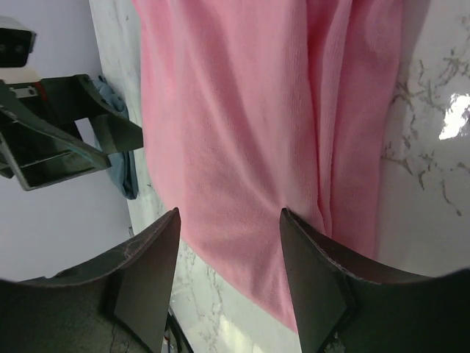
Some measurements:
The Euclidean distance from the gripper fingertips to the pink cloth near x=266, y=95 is 63 mm.
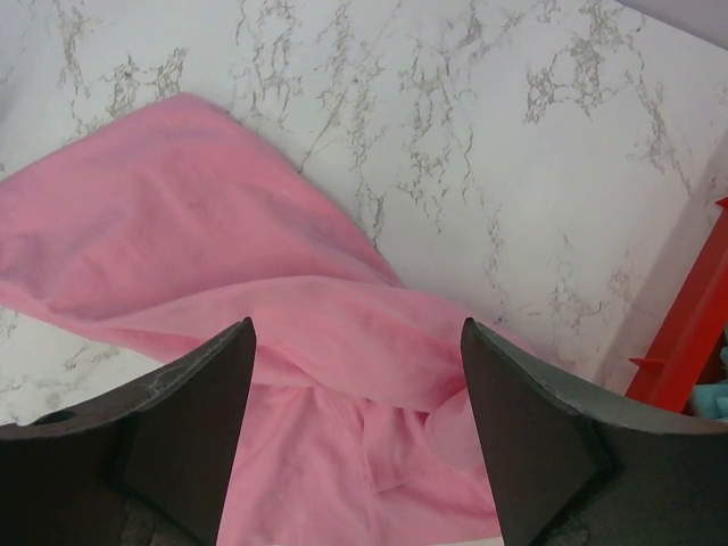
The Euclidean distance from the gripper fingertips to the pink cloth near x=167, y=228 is 259 mm.
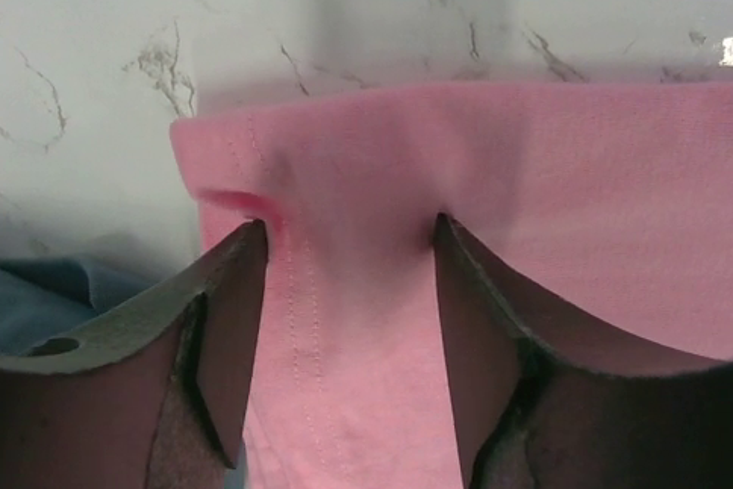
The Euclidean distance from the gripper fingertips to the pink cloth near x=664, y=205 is 75 mm.
